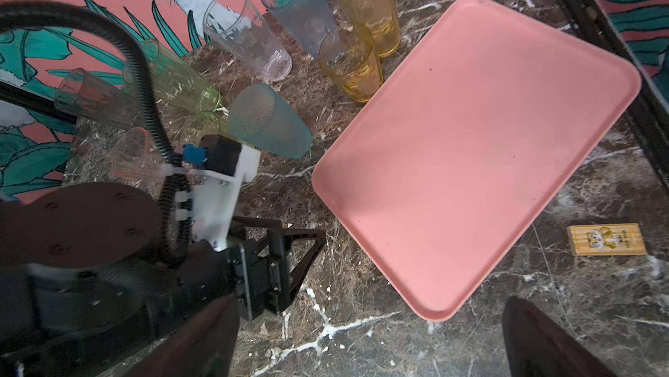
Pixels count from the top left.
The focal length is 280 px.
[INFO] required lateral move for the pink tray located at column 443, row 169: right
[INFO] side offset from the jaws to the small yellow card: 25.9 cm right
[INFO] the pink tray forward distance from tips along the gripper's axis: 26.8 cm
